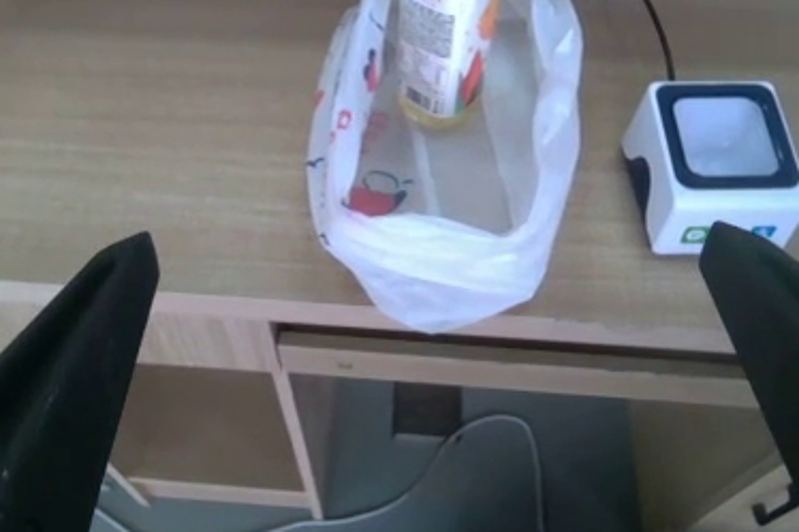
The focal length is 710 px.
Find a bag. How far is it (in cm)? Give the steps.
Position in the image: (473, 184)
Edges: (312, 125), (576, 137)
Apparent size = √((576 − 312)² + (137 − 125)²) = 264 px
Real size ≈ 18.9 cm
Depth = focal length × real size / apparent size = 710 × 18.9 / 264 = 50.8 cm
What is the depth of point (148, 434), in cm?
105.6
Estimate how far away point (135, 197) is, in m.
0.54
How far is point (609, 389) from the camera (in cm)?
59.5
